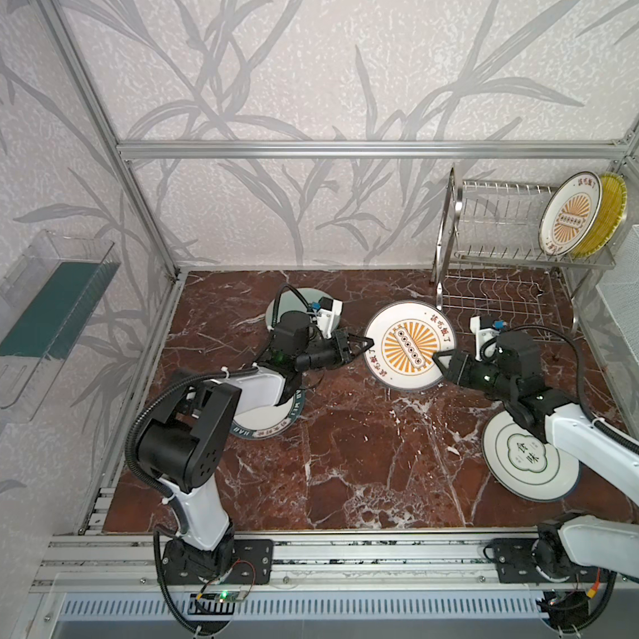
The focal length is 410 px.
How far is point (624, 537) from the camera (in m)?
0.52
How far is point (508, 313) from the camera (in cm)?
107.1
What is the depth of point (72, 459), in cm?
84.7
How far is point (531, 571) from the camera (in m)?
0.74
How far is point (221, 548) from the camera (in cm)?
65.9
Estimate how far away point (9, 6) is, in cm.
69.0
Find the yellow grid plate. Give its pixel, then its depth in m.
(614, 195), 0.807 m
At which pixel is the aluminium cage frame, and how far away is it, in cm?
(125, 150), 96.1 cm
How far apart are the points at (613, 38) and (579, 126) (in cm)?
18.0
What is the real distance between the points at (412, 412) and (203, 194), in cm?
76.7
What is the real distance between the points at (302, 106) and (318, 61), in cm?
10.2
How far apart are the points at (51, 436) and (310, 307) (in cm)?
55.5
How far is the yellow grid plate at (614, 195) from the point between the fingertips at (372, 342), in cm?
56.3
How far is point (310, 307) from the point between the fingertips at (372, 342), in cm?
15.4
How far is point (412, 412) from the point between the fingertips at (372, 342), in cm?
20.1
